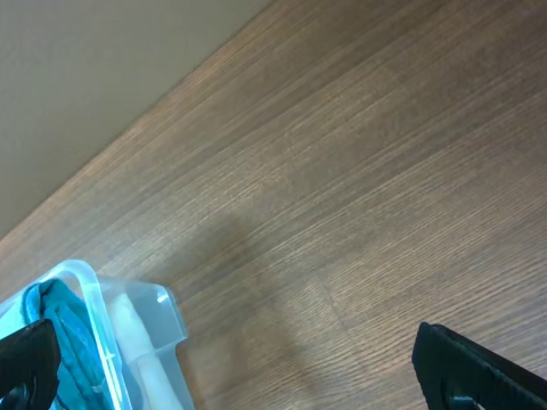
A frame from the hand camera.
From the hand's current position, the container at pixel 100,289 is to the left.
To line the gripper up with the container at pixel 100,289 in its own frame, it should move 11.8 cm to the left and 11.7 cm down.
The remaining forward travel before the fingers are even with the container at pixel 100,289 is 17.1 cm.
